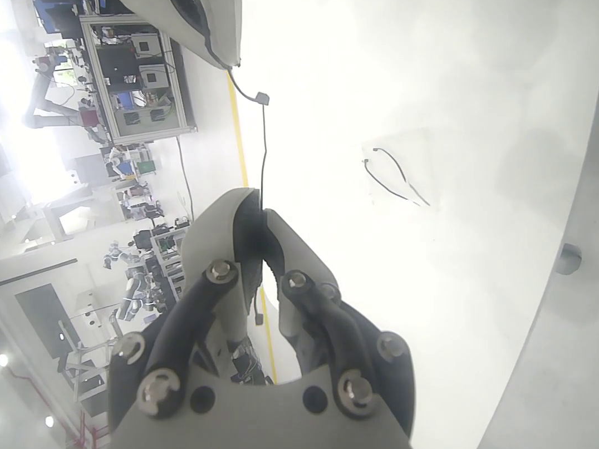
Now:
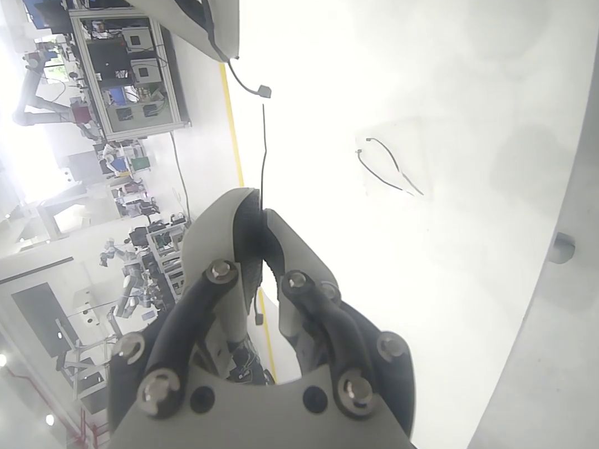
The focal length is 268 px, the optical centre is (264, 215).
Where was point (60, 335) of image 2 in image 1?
[62, 337]
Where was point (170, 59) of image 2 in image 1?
[177, 65]
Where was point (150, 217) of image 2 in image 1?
[154, 221]
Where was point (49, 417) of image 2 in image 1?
[49, 418]
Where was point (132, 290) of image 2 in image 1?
[135, 293]
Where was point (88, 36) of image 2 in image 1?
[98, 41]
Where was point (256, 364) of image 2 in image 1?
[258, 371]
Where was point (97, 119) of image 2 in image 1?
[104, 123]
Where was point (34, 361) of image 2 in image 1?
[35, 362]
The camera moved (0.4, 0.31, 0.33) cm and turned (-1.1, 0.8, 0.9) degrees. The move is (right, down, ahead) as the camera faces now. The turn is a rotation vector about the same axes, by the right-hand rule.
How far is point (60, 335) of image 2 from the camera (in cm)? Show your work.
Same point in image 1: (62, 337)
Lens distortion: too large to triangulate
Estimated depth ≈ 573.3 cm
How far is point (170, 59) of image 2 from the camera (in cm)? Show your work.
Same point in image 1: (177, 65)
Lens distortion: small
With the camera's turn undone = (177, 65) rotated by (1.1, -0.8, -0.9) degrees = (169, 59)
Parallax in x = 169 - 170 = -1 px, too small to triangulate
Estimated depth ≈ 302.9 cm
